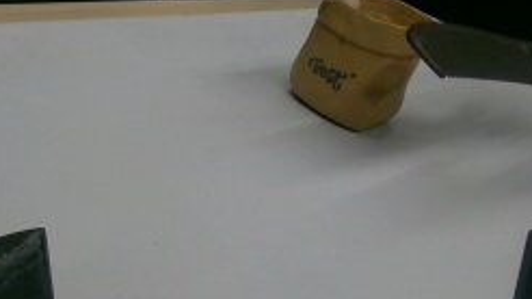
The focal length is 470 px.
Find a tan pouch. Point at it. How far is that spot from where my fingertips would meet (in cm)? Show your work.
Where the fingertips would meet: at (280, 245), depth ~ 11.4 cm
Tan pouch: at (355, 61), depth ~ 30.7 cm
Ahead = object depth - fingertip depth = 30.7 - 11.4 = 19.3 cm
Right of the fingertips ~ 6.6 cm
Down from the fingertips ~ -10.8 cm
Straight-line distance = sqrt(ahead**2 + right**2 + down**2) = sqrt(19.3**2 + 6.6**2 + (-10.8)**2) = 23.1 cm
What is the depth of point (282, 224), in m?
0.243
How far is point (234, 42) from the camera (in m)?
0.417
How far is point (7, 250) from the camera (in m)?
0.076
